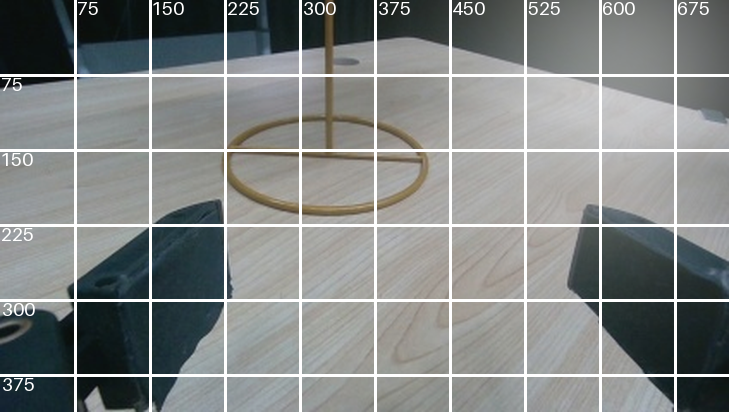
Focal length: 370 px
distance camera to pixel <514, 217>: 25 cm.
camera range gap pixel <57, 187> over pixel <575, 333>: 7 cm.
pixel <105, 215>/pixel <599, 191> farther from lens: Pixel <599, 191>.
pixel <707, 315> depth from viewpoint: 6 cm.
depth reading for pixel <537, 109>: 44 cm.
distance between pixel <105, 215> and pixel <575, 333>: 26 cm.
